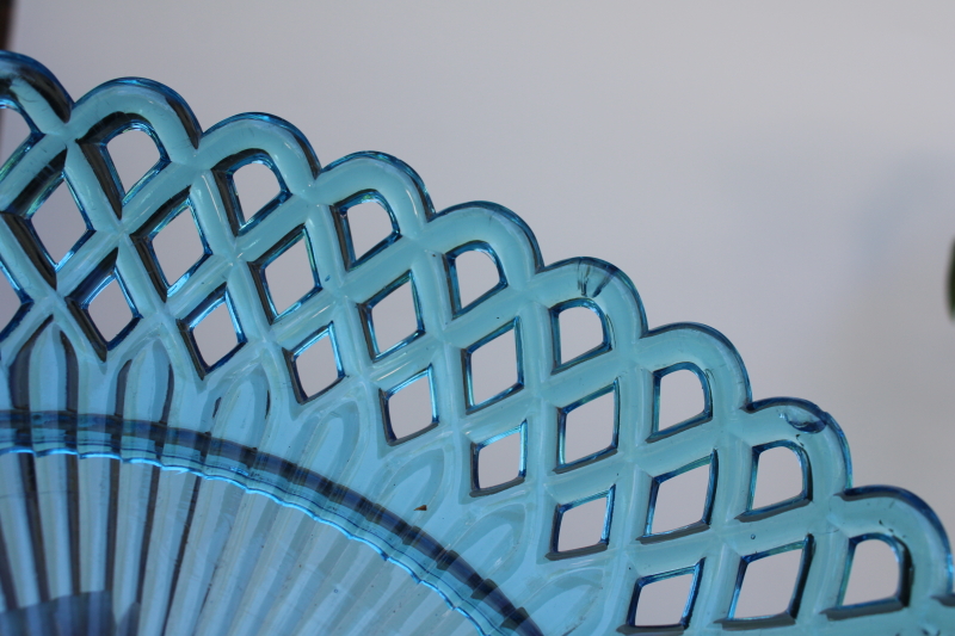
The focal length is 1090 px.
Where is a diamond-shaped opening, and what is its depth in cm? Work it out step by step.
Pixel: (178, 246)
Endpoints: (172, 292), (183, 203)
Size in pixels = √((183 - 172)² + (292 - 203)²) = 90 px
True size ≈ 1.8 cm
Distance = focal length × true size / size in pixels = 1090 × 1.8 / 90 = 21.8 cm
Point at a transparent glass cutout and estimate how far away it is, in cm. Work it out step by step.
Pixel: (60, 223)
Endpoints: (57, 265), (61, 180)
Size in pixels = √((61 - 57)² + (265 - 180)²) = 85 px
True size ≈ 1.6 cm
Distance = focal length × true size / size in pixels = 1090 × 1.6 / 85 = 20.5 cm
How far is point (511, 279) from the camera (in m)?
0.131
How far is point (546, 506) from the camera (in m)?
0.135
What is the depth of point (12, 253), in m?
0.136
